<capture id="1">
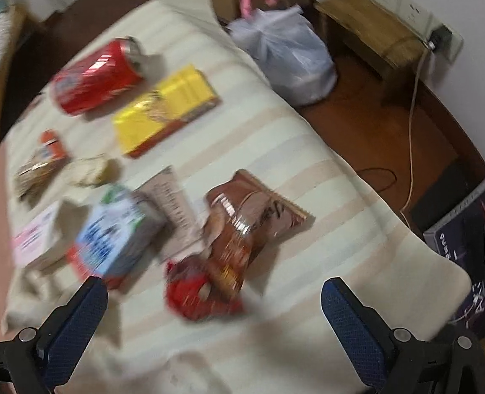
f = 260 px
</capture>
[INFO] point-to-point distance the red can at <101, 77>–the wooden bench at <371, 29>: 0.584 m
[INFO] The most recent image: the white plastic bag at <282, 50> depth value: 0.622 m
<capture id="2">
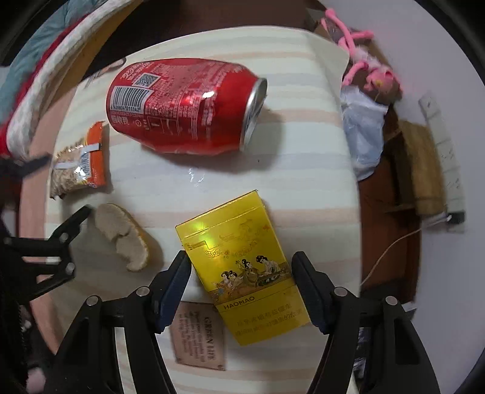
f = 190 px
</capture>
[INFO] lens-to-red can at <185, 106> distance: 0.081 m
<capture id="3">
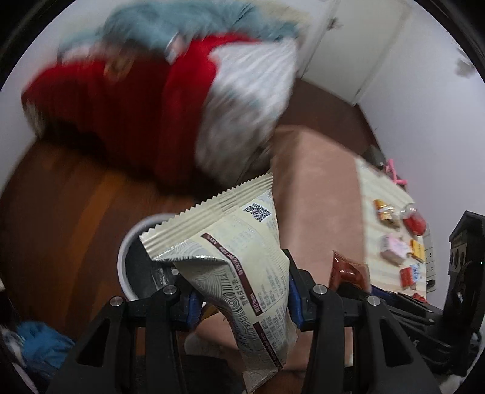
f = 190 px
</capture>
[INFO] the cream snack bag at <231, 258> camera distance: 0.070 m
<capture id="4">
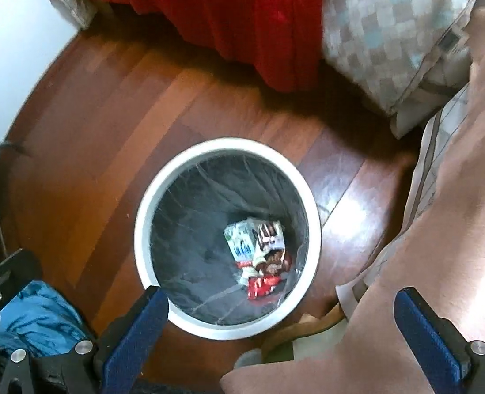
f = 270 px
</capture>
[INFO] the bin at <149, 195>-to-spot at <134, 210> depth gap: 0.327 m
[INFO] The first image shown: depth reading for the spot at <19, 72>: 1.292 m
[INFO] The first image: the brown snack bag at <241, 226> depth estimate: 0.168 m
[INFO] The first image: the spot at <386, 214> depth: 0.225 m
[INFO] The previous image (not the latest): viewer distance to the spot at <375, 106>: 1.551 m
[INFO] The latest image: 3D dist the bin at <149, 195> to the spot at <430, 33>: 0.439 m
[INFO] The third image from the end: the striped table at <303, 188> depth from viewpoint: 0.123 m
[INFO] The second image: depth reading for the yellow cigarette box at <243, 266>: 0.109 m
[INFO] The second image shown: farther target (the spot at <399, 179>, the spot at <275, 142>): the spot at <399, 179>
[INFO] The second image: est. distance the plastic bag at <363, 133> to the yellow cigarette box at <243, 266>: 0.541 m
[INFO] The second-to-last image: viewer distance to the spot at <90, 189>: 0.664 m
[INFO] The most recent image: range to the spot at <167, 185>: 0.377 m
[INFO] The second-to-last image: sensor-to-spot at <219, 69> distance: 0.439 m
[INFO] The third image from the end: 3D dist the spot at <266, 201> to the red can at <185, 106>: 0.077 m
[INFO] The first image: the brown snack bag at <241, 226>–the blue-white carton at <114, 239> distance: 0.099 m
